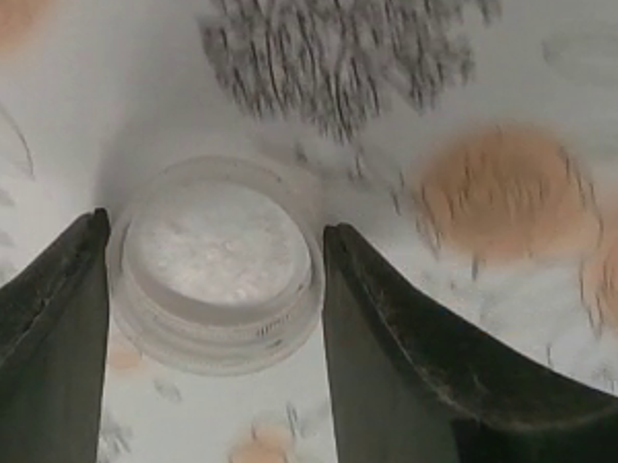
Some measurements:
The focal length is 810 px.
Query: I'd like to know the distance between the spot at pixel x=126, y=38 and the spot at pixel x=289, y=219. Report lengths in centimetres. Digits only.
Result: 4.4
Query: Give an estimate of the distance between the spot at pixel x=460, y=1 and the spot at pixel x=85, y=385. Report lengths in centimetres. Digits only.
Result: 8.1
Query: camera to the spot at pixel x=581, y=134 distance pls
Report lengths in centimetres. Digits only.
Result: 14.3
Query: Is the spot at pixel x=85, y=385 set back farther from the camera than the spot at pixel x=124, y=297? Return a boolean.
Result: False
